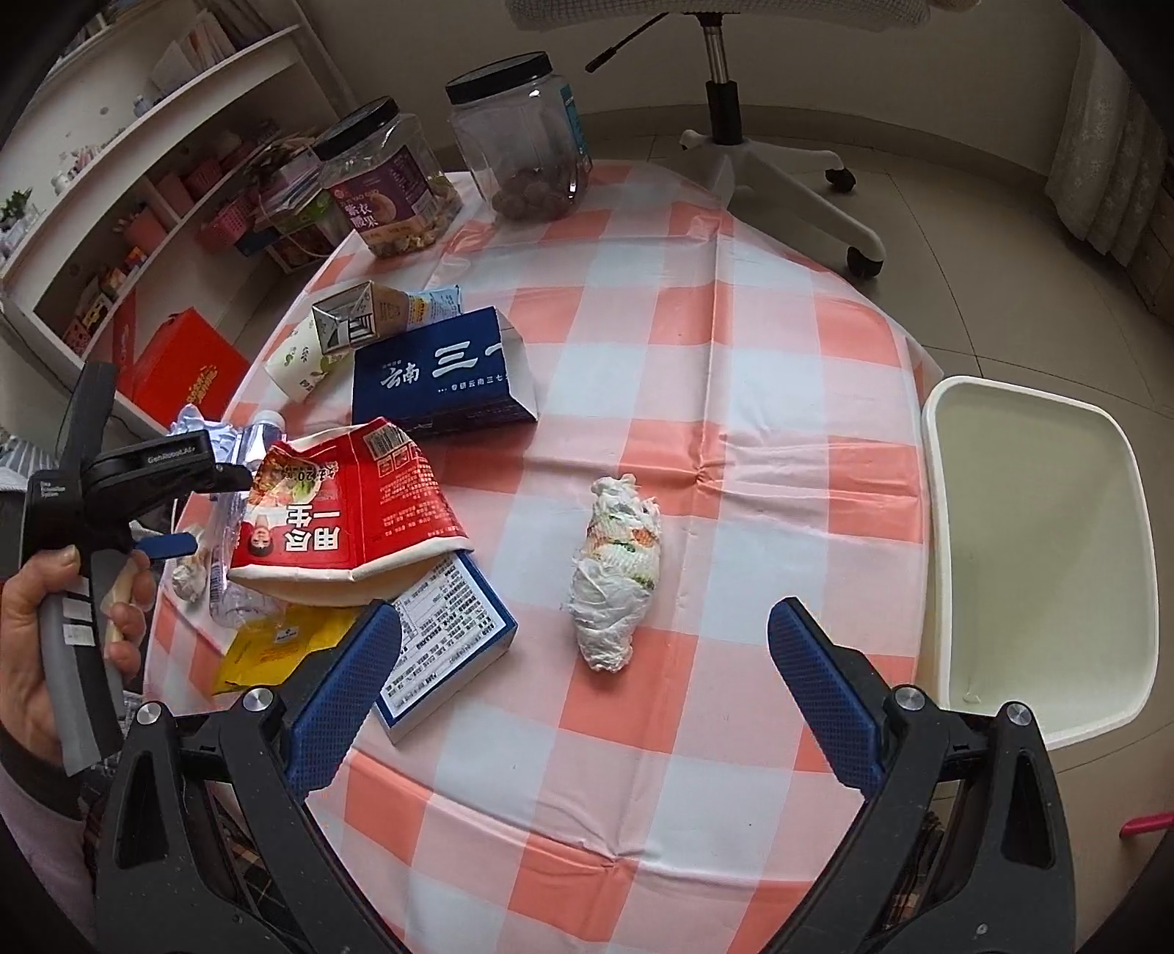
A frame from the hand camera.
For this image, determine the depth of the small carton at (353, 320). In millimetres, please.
approx. 224 millimetres

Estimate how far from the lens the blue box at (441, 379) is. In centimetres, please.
approx. 23.9 centimetres

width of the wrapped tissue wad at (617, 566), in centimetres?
approx. 3.6 centimetres

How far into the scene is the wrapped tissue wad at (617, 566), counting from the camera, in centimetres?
approx. 18.7 centimetres

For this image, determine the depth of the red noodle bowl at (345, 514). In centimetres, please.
approx. 22.7 centimetres

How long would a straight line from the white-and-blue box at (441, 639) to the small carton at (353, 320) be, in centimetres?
approx. 18.2 centimetres

